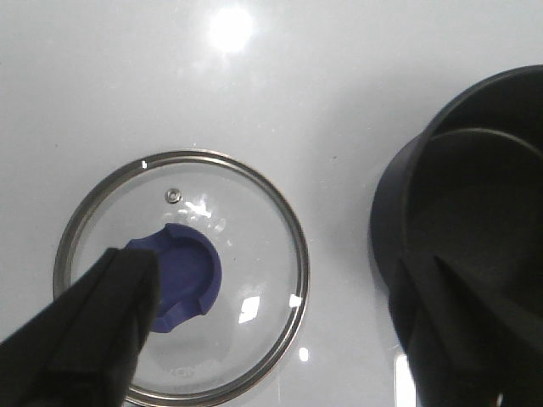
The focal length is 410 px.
The z-distance from the camera to the pot at (475,213) is 306 mm.
Seen from the camera, the spot at (231,309) lies at a depth of 291 mm.
The spot at (232,320) is at a depth of 290 mm.
The spot at (40,138) lies at roughly 306 mm from the camera.
The spot at (285,281) appears at a camera distance of 295 mm.
Going straight from the spot at (11,192) to the pot at (475,213) covers 335 mm.
The camera is separated from the spot at (43,177) by 302 mm.
From the spot at (232,320) to the spot at (231,309) it is 7 mm.
